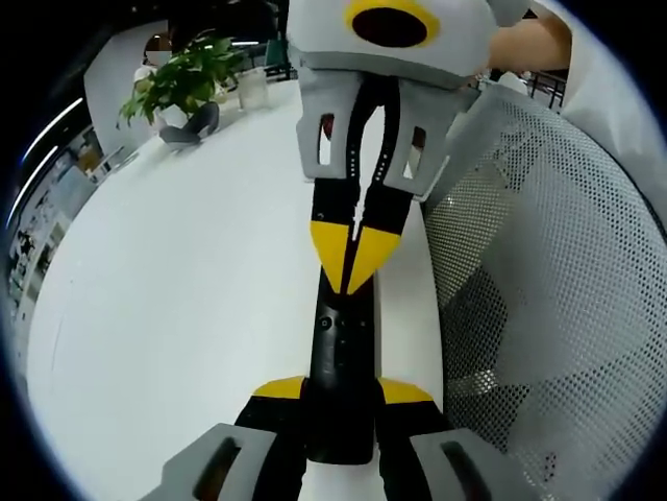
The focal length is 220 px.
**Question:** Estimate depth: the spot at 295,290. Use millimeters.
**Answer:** 170 mm.

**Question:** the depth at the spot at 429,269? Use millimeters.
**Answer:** 180 mm.

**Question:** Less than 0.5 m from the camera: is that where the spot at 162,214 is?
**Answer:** Yes.

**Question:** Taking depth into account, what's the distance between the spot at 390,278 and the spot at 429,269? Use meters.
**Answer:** 0.037 m.

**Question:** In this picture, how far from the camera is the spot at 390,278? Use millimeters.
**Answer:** 175 mm.

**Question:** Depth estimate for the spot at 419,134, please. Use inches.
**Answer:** 3.9 in.

